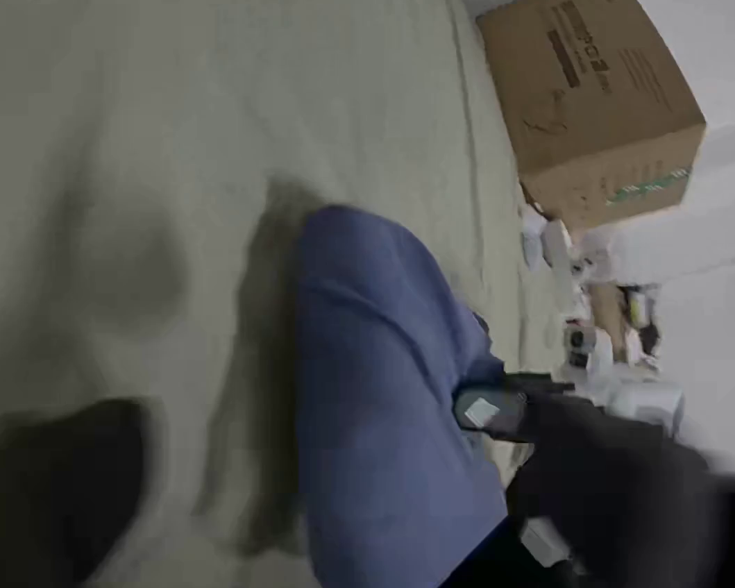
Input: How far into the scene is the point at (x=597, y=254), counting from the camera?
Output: Looks like 1.427 m.
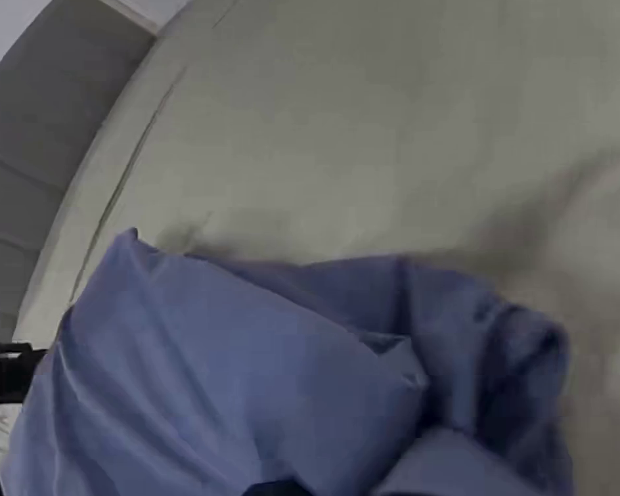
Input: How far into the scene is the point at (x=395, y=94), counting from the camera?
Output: Looks like 0.164 m.
